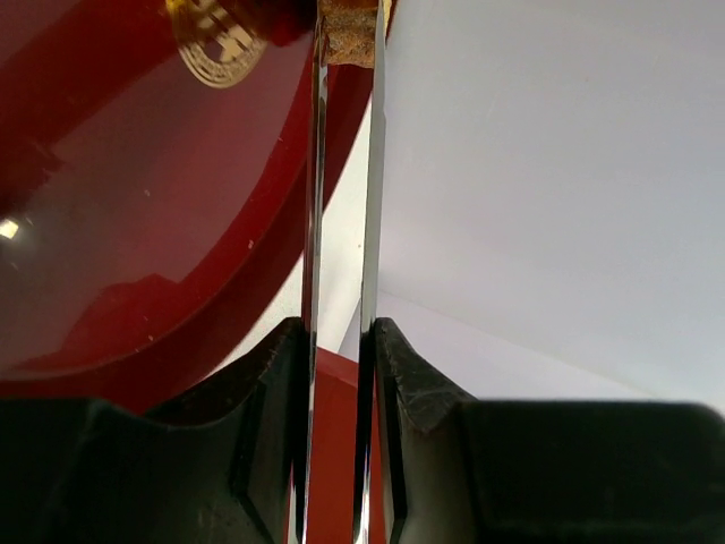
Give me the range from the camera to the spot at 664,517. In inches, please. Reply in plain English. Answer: The distance from the camera to the spot at 664,517 is 1.1 in.
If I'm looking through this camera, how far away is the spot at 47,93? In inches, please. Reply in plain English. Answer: The spot at 47,93 has a depth from the camera of 3.9 in.
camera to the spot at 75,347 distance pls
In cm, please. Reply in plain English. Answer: The spot at 75,347 appears at a camera distance of 14.0 cm.
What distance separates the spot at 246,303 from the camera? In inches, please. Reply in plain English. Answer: Along the camera's viewing axis, the spot at 246,303 is 9.3 in out.
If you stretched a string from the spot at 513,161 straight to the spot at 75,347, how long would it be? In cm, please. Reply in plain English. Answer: The spot at 75,347 lies at a distance from the spot at 513,161 of about 44.6 cm.
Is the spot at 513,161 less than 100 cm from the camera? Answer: yes
